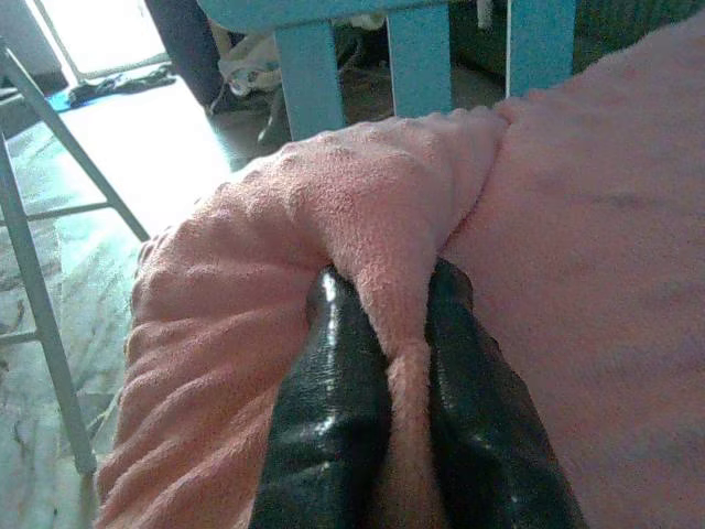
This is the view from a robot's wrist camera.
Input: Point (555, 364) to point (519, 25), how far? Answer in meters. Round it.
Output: 0.32
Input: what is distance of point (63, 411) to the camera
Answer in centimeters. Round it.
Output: 59
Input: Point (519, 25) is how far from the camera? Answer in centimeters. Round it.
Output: 33
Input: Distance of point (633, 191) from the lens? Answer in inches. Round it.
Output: 5
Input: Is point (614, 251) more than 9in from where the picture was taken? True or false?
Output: False.
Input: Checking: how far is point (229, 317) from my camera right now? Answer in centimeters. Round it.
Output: 12
